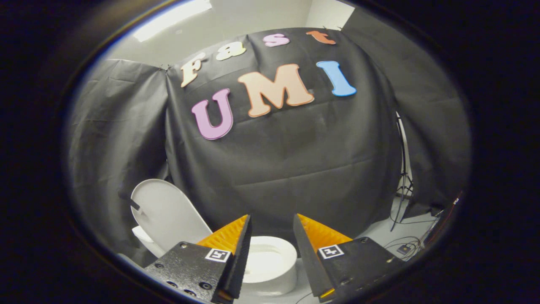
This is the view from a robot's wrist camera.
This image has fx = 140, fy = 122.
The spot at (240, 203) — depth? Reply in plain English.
It's 71.6 cm away.
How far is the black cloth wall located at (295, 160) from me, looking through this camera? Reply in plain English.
Roughly 67.2 cm.
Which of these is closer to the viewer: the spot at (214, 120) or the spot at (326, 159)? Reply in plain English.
It's the spot at (326, 159).
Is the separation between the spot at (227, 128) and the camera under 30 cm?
No.
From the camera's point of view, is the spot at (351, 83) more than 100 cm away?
No.
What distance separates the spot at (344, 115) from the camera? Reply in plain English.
Estimated at 63.7 cm.
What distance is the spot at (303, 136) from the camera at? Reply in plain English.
That's 66.8 cm.
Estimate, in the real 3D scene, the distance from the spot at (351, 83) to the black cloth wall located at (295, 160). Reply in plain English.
Estimated: 65.4 cm.
